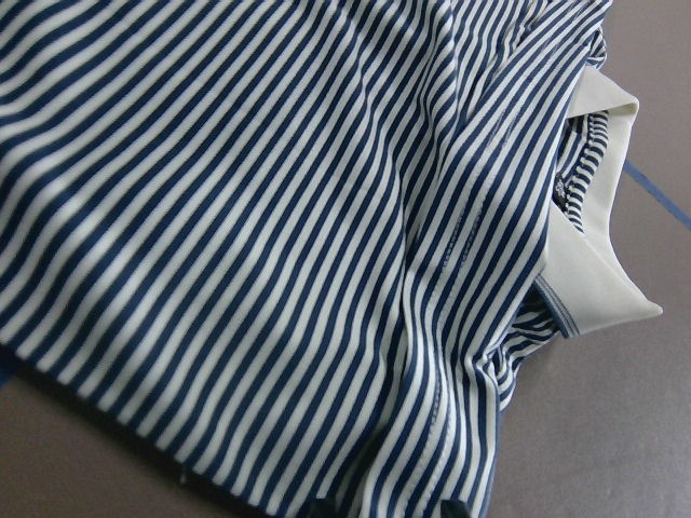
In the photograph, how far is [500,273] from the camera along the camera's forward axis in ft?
0.642

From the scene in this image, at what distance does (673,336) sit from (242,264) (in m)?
0.245

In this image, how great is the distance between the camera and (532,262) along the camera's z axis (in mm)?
196

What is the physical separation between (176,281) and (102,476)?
2.26 inches

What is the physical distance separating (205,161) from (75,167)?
0.135 ft

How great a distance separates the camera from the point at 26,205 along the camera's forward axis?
0.462 ft

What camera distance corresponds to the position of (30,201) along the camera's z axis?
141 mm

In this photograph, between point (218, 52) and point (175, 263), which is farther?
point (218, 52)

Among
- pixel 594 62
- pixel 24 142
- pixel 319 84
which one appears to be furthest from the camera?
pixel 594 62

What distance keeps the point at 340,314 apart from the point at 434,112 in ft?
0.347

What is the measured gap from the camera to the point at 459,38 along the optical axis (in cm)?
26.1

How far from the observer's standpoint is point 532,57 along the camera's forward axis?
0.926 feet

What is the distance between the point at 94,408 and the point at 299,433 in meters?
0.060

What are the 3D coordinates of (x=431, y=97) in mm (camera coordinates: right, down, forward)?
(38, -73, 227)

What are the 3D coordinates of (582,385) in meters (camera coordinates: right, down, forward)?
(0.109, 0.059, 0.230)

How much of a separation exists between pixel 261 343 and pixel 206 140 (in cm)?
7.5

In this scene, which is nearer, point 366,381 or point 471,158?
point 366,381

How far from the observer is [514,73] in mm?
265

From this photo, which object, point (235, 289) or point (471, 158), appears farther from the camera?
point (471, 158)

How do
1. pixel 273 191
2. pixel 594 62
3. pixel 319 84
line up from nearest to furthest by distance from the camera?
1. pixel 273 191
2. pixel 319 84
3. pixel 594 62

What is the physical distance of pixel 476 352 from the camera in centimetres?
18.7

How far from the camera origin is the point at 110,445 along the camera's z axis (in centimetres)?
13.9

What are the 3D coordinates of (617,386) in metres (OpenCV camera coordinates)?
(0.131, 0.063, 0.241)
